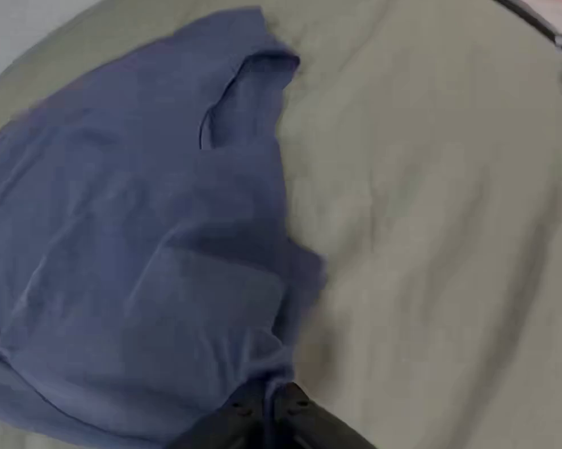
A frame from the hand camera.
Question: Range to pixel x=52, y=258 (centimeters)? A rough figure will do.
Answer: around 21 centimeters

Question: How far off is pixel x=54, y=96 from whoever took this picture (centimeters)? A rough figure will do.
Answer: around 37 centimeters

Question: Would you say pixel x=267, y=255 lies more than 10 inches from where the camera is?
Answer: no

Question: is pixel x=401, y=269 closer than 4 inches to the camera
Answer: no

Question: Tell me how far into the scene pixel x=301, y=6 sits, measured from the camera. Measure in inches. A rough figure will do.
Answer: around 13 inches

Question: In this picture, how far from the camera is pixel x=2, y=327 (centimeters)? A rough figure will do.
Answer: around 20 centimeters

